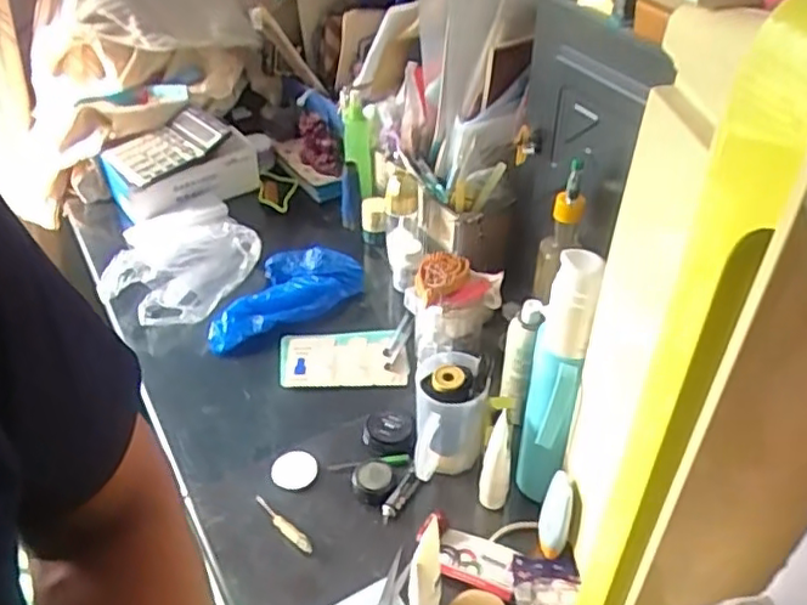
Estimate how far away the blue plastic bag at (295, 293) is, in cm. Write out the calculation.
Opposite edges: (208, 329), (362, 267)
Real size ~ 23.2 cm
Size in the image = sqrt((362 - 208)**2 + (329 - 267)**2) = 166 px
Focal length ~ 720 px
Depth = focal length * real size / size in the image = 720 * 23.2 / 166 = 100.6 cm
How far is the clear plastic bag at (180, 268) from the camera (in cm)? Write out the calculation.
Opposite edges: (234, 219), (139, 324)
Real size ~ 21.2 cm
Size in the image = sqrt((234 - 139)**2 + (324 - 219)**2) = 142 px
Depth = focal length * real size / size in the image = 720 * 21.2 / 142 = 107.5 cm
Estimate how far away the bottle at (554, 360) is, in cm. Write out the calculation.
Opposite edges: (581, 249), (528, 499)
Real size ~ 24.2 cm
Size in the image = sqrt((581 - 528)**2 + (499 - 249)**2) = 256 px
Depth = focal length * real size / size in the image = 720 * 24.2 / 256 = 68.1 cm
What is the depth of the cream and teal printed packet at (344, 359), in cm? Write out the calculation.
Opposite edges: (279, 361), (408, 358)
Real size ~ 16.7 cm
Size in the image = sqrt((408 - 279)**2 + (361 - 358)**2) = 129 px
Depth = focal length * real size / size in the image = 720 * 16.7 / 129 = 93.2 cm
